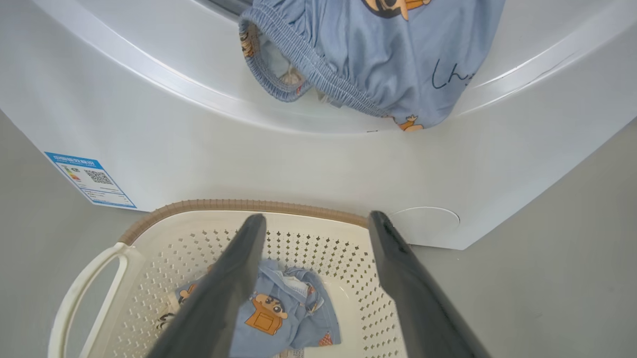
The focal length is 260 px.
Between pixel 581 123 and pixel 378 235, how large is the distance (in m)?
0.251

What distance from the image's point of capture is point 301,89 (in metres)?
0.205

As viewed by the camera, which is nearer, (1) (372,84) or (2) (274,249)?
(1) (372,84)

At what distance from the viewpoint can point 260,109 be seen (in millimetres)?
236

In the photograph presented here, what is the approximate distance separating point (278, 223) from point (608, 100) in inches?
12.83

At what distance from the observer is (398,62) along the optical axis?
0.483 feet

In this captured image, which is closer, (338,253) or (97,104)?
(97,104)

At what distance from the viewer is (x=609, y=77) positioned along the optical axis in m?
0.177

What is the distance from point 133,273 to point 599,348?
0.637 meters

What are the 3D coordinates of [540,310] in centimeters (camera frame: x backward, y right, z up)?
(-38.7, 34.4, -20.5)

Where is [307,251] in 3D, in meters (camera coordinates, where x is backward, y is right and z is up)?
(-0.346, -0.015, -0.096)

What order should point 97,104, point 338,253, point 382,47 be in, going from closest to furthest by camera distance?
point 382,47 < point 97,104 < point 338,253

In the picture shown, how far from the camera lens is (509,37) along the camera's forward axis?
0.176m

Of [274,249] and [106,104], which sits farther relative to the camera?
[274,249]

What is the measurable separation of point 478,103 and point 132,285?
1.166ft

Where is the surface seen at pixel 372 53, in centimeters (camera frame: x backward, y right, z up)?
(-14.5, 3.0, 7.1)

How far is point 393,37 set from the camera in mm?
140

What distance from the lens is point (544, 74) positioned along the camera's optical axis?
0.597ft

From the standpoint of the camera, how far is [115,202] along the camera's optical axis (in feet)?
1.158

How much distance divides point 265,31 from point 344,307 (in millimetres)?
346

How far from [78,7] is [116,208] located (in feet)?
1.023

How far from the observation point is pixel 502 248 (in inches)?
17.44

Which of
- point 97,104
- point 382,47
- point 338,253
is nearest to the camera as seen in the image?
point 382,47
